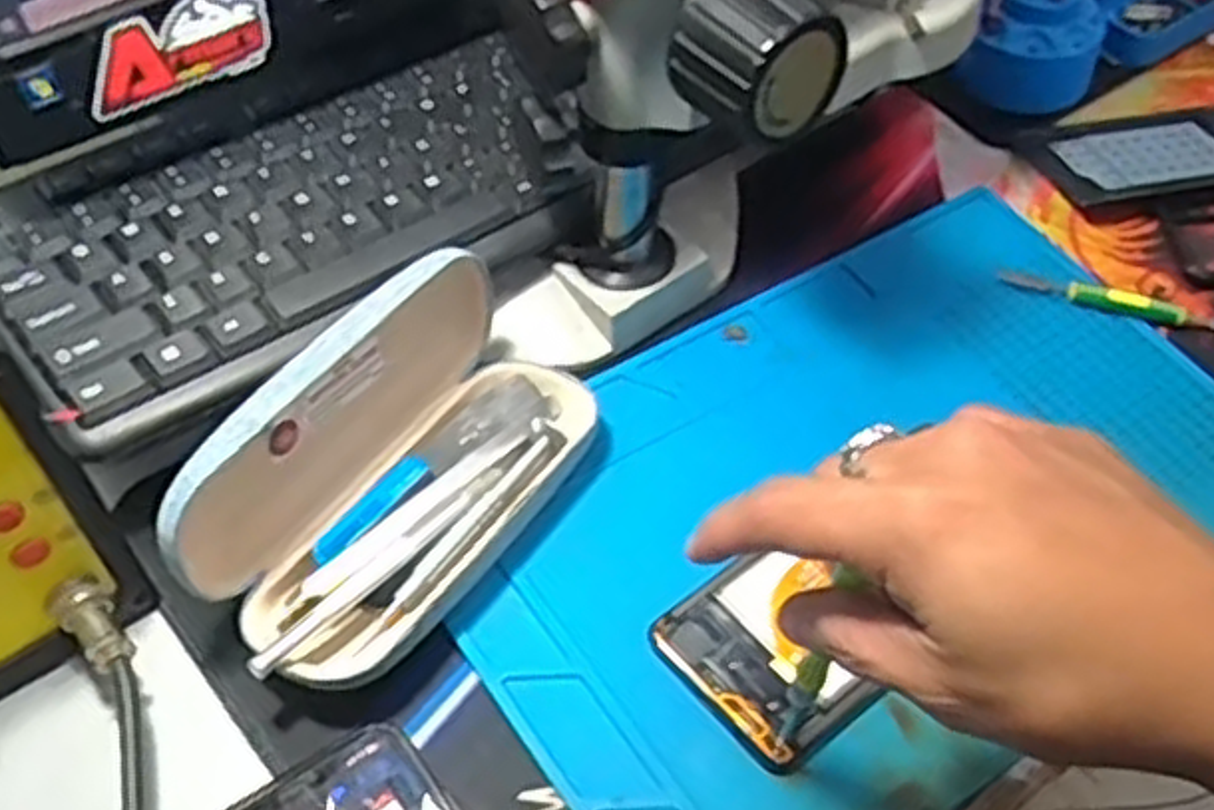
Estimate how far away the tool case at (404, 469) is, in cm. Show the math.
Edges: (250, 671), (575, 377)
Actual size: about 15.8 cm
Size in the image = sqrt((575 - 250)^2 + (671 - 377)^2) = 438 px
Focal length: about 1190 px
Depth = focal length * actual size / size in the image = 1190 * 15.8 / 438 = 42.9 cm
